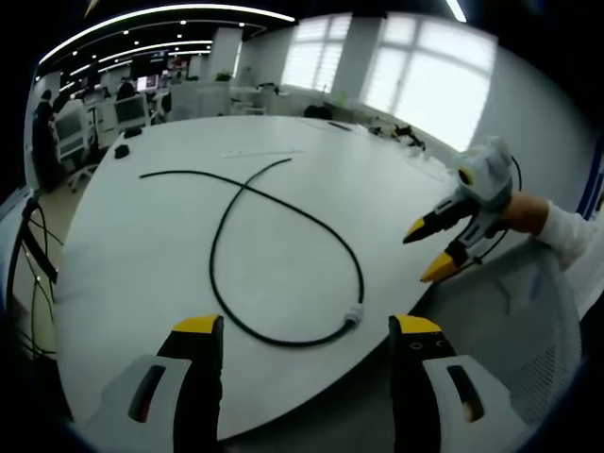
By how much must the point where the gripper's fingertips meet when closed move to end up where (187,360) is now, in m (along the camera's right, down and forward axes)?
(-0.053, -0.003, -0.056)

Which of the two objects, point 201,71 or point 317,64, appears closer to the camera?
point 317,64

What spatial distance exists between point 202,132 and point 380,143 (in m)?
1.057

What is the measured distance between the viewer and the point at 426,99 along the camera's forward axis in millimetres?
1689

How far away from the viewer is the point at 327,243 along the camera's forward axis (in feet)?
1.147

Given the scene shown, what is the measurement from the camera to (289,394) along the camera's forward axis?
0.517 ft

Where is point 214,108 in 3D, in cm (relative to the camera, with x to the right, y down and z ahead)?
(-62.0, -82.6, 109.4)

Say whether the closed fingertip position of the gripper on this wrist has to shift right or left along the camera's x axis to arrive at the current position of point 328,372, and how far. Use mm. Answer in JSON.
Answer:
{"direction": "right", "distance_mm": 24}

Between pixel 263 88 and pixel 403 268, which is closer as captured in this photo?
pixel 403 268

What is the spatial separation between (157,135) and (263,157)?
0.531 m

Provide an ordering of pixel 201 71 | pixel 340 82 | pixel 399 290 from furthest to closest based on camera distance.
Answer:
pixel 201 71 > pixel 340 82 > pixel 399 290

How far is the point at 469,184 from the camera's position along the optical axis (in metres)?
0.181

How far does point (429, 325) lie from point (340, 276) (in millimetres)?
217

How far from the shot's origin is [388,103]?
2.099m

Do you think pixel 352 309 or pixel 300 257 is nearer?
pixel 352 309

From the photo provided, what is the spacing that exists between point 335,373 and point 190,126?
3.285 ft

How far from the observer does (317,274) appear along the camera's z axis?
0.962 feet

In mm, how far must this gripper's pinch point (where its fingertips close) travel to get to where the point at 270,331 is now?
124

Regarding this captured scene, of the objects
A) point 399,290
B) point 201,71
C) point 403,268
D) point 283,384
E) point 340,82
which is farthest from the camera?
point 201,71

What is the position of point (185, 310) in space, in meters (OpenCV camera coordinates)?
(-0.147, 0.101, 0.200)

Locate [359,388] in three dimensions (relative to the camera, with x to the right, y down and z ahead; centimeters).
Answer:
(6.6, 19.5, 17.8)

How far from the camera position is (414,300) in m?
0.286

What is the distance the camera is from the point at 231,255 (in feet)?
0.929

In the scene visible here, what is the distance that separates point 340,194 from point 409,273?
25.4 centimetres

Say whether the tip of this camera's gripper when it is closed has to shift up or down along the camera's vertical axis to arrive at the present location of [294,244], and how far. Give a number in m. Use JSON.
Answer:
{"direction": "up", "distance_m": 0.031}

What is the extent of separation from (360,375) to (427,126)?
8.397 ft

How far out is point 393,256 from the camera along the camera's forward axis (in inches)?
14.23
